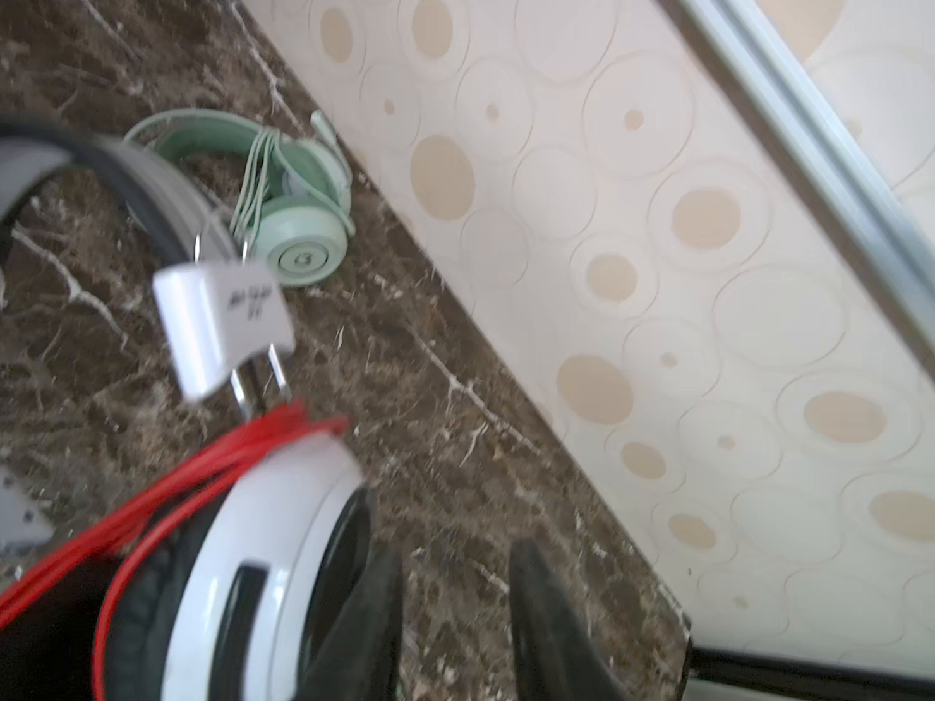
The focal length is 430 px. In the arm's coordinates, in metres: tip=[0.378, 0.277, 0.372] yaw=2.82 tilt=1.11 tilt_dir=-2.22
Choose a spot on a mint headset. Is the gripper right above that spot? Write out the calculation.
Mint headset: at (290, 225)
Spot straight below the gripper: (351, 575)
Offset right in the image ≈ -0.022 m
Offset up in the image ≈ 0.286 m
Image right, in the arm's axes = (cos(yaw), sin(yaw)) = (cos(2.82), sin(2.82)) = (-0.949, 0.316)
Image up, in the arm's axes = (-sin(yaw), cos(yaw)) = (-0.316, -0.949)
Move = offset right * image right + offset up * image up = -0.022 * (-0.949, 0.316) + 0.286 * (-0.316, -0.949) = (-0.069, -0.278) m
New position = tip + move = (0.378, 0.277) + (-0.069, -0.278) = (0.309, -0.001) m
Distance to move = sqrt((-0.069)^2 + (-0.278)^2) = 0.286 m
Lined up (within 0.02 m)? 0.286 >= 0.02, so no
